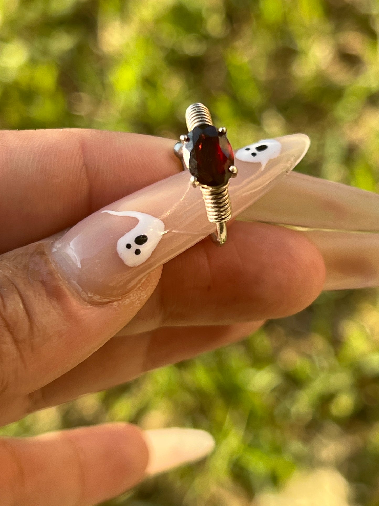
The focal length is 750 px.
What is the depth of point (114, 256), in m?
0.101
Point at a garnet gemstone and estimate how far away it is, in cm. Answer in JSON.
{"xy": [209, 156], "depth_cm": 9.5}
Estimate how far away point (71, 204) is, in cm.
12.0
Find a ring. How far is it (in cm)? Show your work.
Position in the image: (208, 165)
Edge pixels: (195, 104), (224, 242)
Apparent size = √((224 - 195)² + (242 - 104)²) = 141 px
True size ≈ 1.8 cm
Distance = focal length · true size / apparent size = 750 · 1.8 / 141 = 9.6 cm
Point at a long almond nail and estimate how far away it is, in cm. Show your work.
Position in the image: (161, 222)
Edge pixels: (67, 275), (307, 141)
Apparent size = √((307 - 67)² + (275 - 141)²) = 275 px
True size ≈ 3.8 cm
Distance = focal length · true size / apparent size = 750 · 3.8 / 275 = 10.4 cm
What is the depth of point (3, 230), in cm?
11.9
